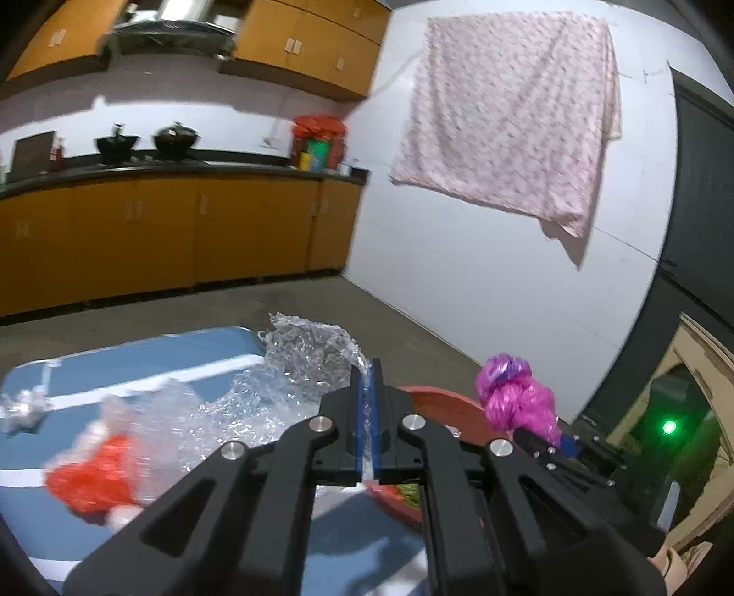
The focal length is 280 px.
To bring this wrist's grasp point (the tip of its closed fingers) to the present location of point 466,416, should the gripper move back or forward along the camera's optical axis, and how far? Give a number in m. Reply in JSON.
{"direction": "forward", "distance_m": 0.323}

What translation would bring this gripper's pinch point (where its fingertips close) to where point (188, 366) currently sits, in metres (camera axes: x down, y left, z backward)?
(0.072, 0.283, -0.244)

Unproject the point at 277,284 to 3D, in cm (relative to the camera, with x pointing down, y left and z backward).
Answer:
(-9.9, 60.6, -185.6)

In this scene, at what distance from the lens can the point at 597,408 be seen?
40.00 inches

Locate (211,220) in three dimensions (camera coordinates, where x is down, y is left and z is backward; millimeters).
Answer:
(-436, 858, -1349)

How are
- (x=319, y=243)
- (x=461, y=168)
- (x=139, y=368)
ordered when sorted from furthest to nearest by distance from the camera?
1. (x=319, y=243)
2. (x=461, y=168)
3. (x=139, y=368)

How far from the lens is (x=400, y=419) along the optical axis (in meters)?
0.08

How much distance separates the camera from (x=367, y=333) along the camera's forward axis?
5.135ft

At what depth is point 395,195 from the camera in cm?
175.3

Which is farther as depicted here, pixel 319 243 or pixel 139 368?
pixel 319 243

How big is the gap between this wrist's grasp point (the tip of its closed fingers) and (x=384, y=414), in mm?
45

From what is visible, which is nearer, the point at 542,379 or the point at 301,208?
the point at 542,379

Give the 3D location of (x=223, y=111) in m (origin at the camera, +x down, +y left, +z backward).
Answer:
(-1.321, 1.012, -1.470)

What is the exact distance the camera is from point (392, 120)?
1.67 m

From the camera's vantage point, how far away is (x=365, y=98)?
1807 millimetres

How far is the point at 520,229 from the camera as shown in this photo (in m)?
1.21

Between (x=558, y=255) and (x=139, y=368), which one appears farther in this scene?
(x=558, y=255)

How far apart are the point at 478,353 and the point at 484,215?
29.83 inches

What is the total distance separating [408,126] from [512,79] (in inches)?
29.67

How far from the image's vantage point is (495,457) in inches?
2.44

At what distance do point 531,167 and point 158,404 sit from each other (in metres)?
1.54

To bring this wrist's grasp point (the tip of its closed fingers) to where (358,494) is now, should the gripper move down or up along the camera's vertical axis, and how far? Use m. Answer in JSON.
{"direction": "down", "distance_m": 0.185}

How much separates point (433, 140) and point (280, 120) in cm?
118.8

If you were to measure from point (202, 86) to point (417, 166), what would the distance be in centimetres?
160.1

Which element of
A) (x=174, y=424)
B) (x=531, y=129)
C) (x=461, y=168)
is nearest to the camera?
(x=174, y=424)

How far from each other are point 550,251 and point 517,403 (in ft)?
3.95

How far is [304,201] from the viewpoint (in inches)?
66.83
